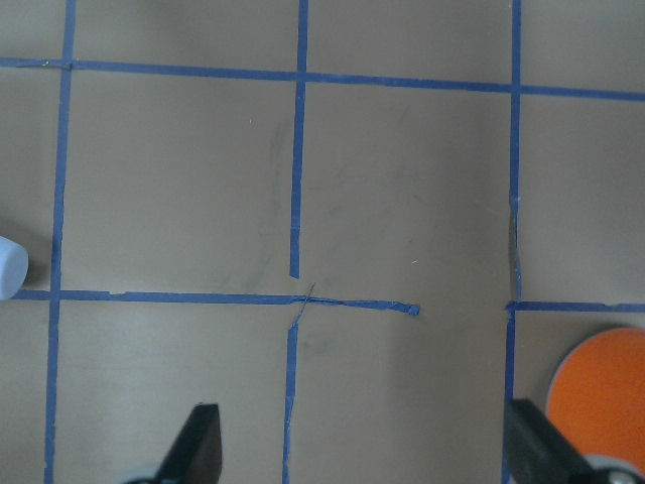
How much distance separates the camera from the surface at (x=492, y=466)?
50.2 centimeters
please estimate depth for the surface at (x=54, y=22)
48.8 centimeters
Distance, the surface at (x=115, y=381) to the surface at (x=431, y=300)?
34.1 centimeters
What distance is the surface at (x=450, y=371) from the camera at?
50.3 centimeters
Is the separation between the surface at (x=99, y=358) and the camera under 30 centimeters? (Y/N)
N
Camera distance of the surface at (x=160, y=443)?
48.0 centimeters
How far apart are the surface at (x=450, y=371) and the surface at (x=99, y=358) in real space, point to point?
36.9 centimeters
